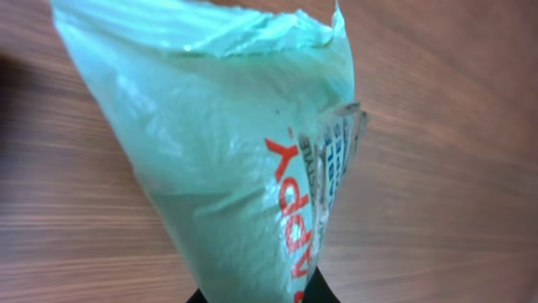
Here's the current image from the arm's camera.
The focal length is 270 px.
**Is the packet on the gripper's right or left side?**
left

**If we only count the gripper's forward direction, how far is the packet from the fingertips (centimetres)? Leave out the unit.**
3.8

**Which vertical adjustment, up or down in the camera picture, aims the jaws straight at the packet?**
up

